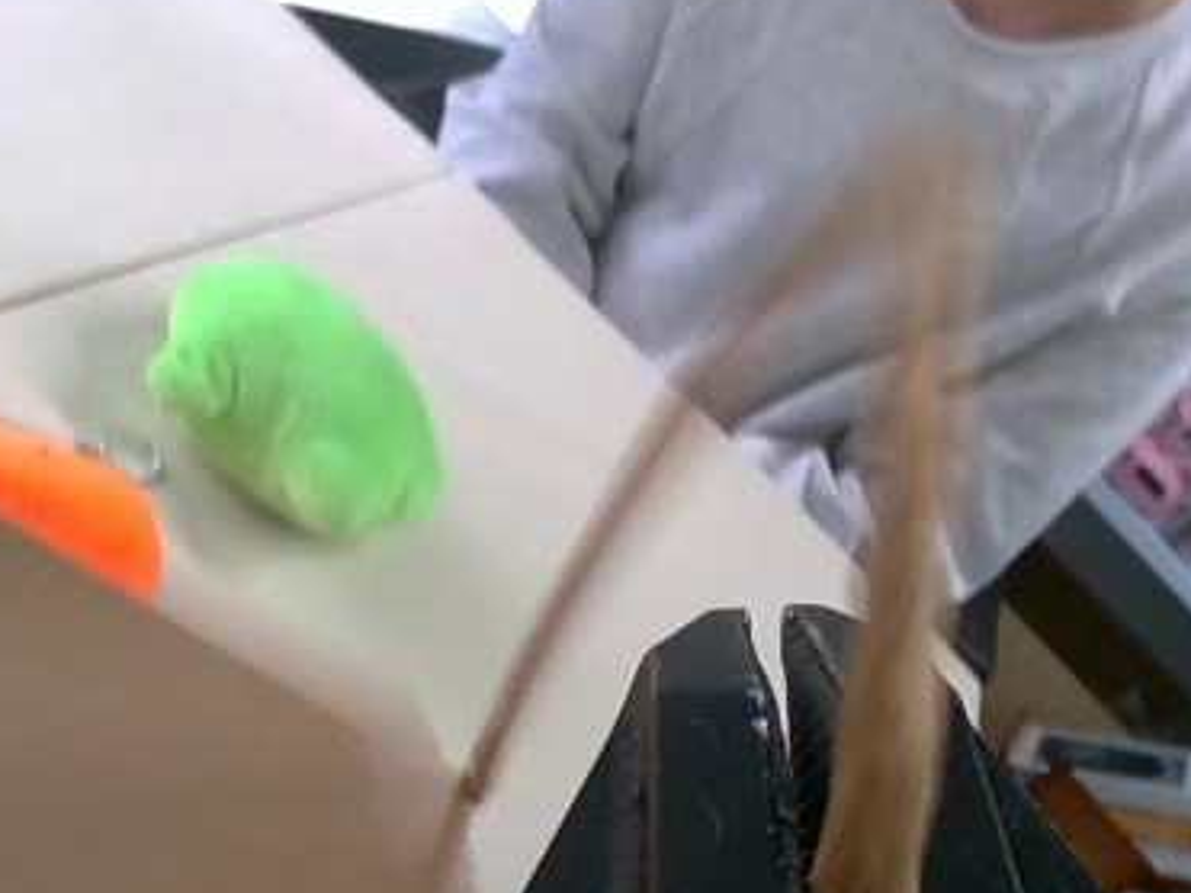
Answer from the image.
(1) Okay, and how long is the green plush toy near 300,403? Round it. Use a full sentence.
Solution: The length of the green plush toy near 300,403 is about 4 inches.
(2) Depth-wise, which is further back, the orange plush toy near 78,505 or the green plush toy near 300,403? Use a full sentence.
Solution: Depth comparison of the orange plush toy near 78,505 and the green plush toy near 300,403: the farther is the green plush toy.
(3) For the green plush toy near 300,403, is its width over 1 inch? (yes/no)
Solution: yes
